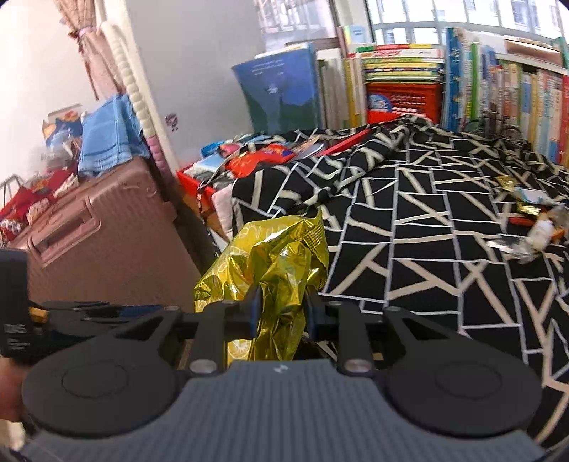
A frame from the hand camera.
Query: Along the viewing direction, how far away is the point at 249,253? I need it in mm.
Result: The depth is 135 millimeters.
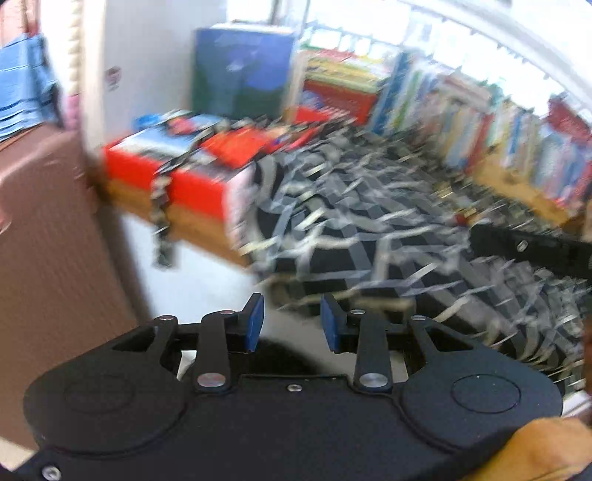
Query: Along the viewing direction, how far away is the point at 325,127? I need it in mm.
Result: The depth is 604 millimeters.
